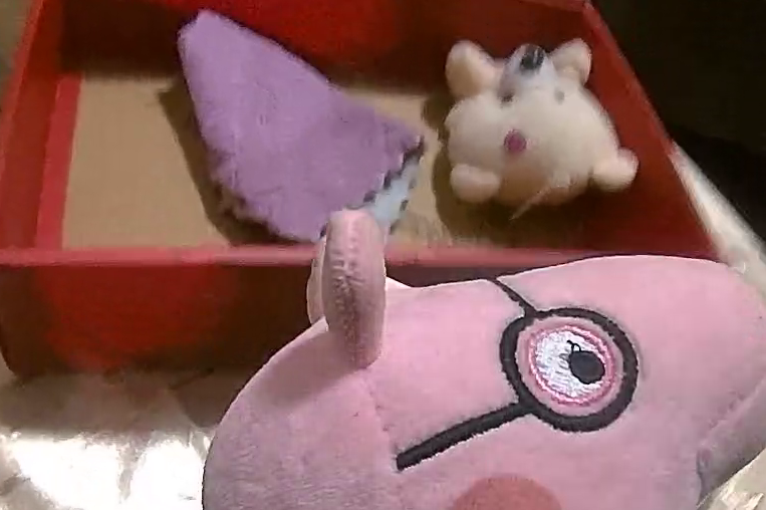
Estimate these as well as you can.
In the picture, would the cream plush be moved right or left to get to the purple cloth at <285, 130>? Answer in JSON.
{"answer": "left"}

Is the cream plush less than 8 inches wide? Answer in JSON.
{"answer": true}

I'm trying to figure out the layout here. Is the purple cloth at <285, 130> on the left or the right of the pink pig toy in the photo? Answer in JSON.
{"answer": "left"}

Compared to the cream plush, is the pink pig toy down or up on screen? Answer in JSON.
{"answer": "down"}

